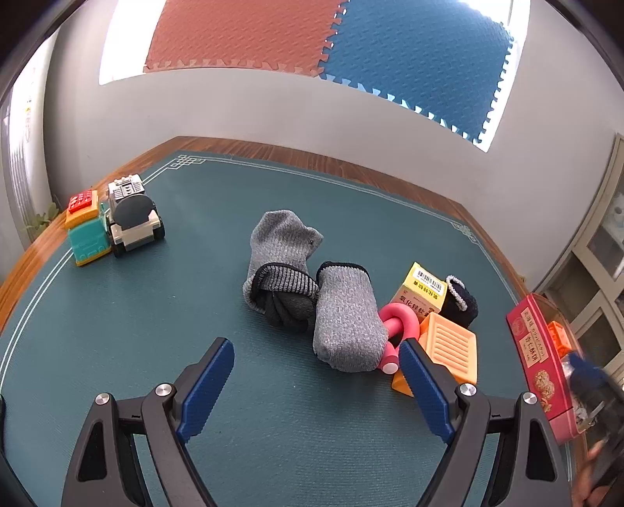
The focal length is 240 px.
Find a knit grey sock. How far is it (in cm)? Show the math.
Pixel: (345, 320)
Endpoints: (316, 315), (380, 319)
Size in pixels = sqrt((380 - 316)^2 + (319 - 315)^2) = 64 px
Actual size ≈ 4.7 cm
Distance = focal length * actual size / size in pixels = 240 * 4.7 / 64 = 17.6 cm
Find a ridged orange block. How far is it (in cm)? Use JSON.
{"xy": [452, 347], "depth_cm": 16.4}
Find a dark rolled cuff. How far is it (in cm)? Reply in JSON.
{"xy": [462, 302], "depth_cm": 21.4}
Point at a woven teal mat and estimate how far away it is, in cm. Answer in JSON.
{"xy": [156, 332], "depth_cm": 16.4}
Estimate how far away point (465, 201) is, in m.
0.720
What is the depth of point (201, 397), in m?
0.073
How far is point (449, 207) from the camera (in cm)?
63.8
